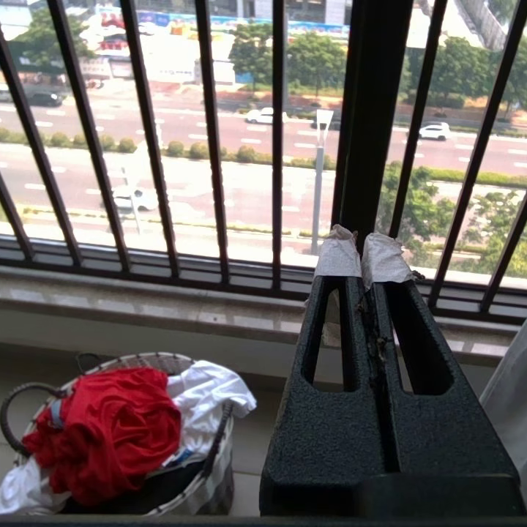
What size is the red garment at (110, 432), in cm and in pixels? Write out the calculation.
Actual size ~ 18.0 cm
Endpoints: (73, 391), (146, 473)
Size in the image = sqrt((146 - 73)**2 + (473 - 391)**2) = 110 px
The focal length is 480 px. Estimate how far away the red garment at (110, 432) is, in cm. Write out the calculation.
Depth = focal length * actual size / size in the image = 480 * 18.0 / 110 = 78.5 cm
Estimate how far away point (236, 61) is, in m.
0.84
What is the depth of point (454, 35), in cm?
76.6
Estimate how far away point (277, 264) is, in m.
1.14
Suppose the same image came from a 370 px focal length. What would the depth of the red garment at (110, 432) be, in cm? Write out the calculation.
Depth = focal length * actual size / size in the image = 370 * 18.0 / 110 = 60.5 cm
